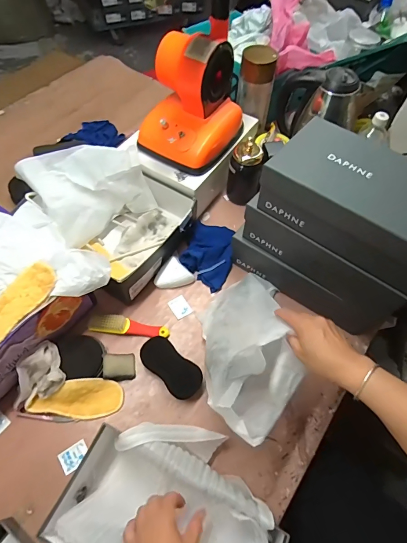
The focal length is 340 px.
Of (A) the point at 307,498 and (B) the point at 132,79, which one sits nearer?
(A) the point at 307,498

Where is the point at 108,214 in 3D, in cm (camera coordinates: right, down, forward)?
(-21.4, -12.9, 77.2)

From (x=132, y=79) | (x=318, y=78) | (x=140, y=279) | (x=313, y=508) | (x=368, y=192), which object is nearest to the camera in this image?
(x=368, y=192)

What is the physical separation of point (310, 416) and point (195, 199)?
478mm

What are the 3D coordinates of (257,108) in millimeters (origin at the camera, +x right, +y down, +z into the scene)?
(137, -413, 868)

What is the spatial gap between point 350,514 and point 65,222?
0.735 m

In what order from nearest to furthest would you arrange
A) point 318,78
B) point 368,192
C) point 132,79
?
1. point 368,192
2. point 318,78
3. point 132,79

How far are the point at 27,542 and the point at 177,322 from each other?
404mm

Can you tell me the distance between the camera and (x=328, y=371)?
18.16 inches

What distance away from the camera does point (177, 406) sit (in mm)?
614

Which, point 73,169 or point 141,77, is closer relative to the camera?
point 73,169

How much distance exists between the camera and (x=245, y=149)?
75.3 centimetres

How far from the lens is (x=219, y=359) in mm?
520

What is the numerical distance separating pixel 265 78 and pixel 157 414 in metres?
0.772

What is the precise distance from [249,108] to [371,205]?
52.2 centimetres

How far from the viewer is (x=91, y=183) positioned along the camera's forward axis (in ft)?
2.469

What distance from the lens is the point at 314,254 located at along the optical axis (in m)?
0.637

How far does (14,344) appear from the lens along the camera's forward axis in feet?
1.812

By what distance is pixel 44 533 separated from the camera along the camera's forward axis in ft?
1.502

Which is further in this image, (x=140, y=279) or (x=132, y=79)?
(x=132, y=79)

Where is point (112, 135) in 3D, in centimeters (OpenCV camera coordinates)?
(-25.5, -38.2, 95.7)

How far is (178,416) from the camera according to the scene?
0.606 metres

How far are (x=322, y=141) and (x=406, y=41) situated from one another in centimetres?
39.6
